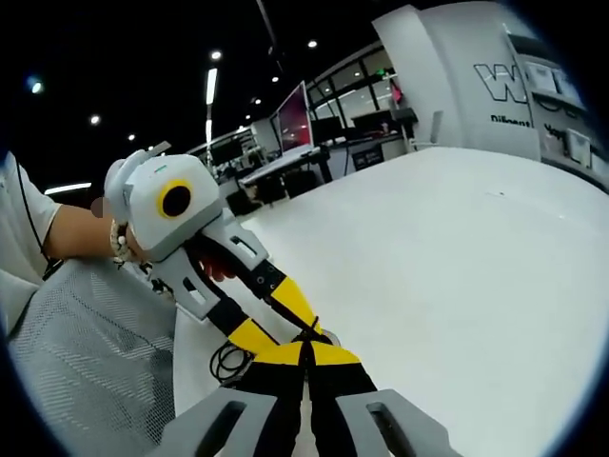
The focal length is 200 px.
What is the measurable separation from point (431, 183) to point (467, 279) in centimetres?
28.5

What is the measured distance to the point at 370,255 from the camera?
231mm

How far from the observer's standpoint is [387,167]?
555mm

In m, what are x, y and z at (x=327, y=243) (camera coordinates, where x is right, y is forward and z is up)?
(0.029, 0.288, -0.005)

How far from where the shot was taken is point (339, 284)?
20.8cm

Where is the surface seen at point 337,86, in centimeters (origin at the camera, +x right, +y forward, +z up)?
(50.6, 267.0, 262.8)

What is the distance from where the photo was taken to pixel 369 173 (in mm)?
549

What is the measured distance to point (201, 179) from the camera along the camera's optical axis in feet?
0.41

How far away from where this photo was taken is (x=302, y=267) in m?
0.26

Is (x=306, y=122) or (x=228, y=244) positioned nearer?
(x=228, y=244)

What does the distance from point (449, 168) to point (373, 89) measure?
277.7 cm

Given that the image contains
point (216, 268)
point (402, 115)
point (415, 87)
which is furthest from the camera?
point (402, 115)

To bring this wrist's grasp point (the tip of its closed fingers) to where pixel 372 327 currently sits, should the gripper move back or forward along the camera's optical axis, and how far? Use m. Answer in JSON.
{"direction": "forward", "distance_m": 0.024}

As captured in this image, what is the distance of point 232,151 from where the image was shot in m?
2.73

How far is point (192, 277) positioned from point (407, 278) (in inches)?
7.52

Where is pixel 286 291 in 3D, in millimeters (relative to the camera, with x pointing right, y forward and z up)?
(-15, 143, -38)

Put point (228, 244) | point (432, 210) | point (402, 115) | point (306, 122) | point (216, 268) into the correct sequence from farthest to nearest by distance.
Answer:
point (402, 115) → point (306, 122) → point (432, 210) → point (216, 268) → point (228, 244)

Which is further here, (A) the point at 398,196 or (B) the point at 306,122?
(B) the point at 306,122

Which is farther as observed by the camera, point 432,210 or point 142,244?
point 432,210

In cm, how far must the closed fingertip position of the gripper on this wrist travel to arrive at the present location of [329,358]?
4.3

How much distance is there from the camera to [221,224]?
158mm

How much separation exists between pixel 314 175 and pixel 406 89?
1389mm

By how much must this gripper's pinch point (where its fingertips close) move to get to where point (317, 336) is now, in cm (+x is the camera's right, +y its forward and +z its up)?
(0.3, 0.6, -0.7)

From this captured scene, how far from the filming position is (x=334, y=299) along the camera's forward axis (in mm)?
192

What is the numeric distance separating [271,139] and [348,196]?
14.738 ft

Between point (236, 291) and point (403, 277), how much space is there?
0.687 ft

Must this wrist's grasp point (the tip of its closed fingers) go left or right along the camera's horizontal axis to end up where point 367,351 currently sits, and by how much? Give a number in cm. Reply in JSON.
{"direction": "right", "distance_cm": 4.2}
